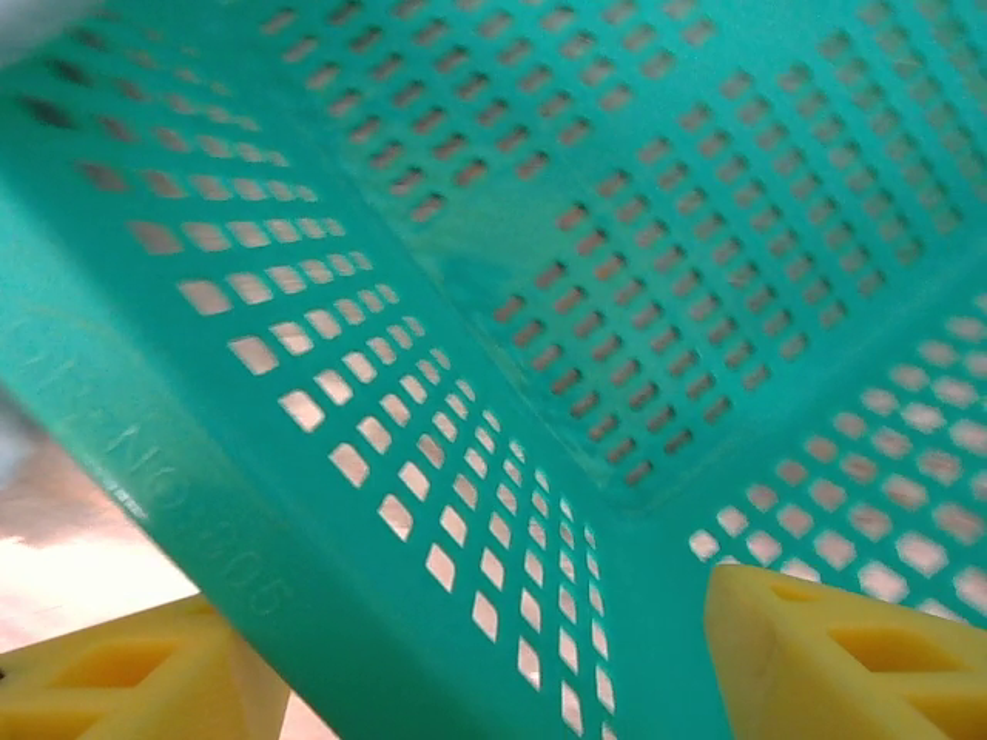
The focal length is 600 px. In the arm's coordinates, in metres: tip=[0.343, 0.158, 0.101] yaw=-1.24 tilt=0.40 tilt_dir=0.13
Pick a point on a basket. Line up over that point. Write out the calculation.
Basket: pixel (464, 322)
Going straight down, the gripper lands at: (497, 574)
Error right in the image ≈ -0.002 m
Error up in the image ≈ 0.045 m
Image right, in the arm's axes = (cos(yaw), sin(yaw)) = (cos(-1.24), sin(-1.24)) = (0.325, -0.946)
Image up, in the arm's axes = (-sin(yaw), cos(yaw)) = (0.946, 0.325)
Move = error right × image right + error up × image up = -0.002 × (0.325, -0.946) + 0.045 × (0.946, 0.325) = (0.042, 0.017) m
Target = tip + move = (0.343, 0.158) + (0.042, 0.017) = (0.385, 0.175) m
Length of the move = √(0.042² + 0.017²) = 0.045 m
Lined up before moving (within 0.02 m)? 0.045 ≥ 0.02, so no
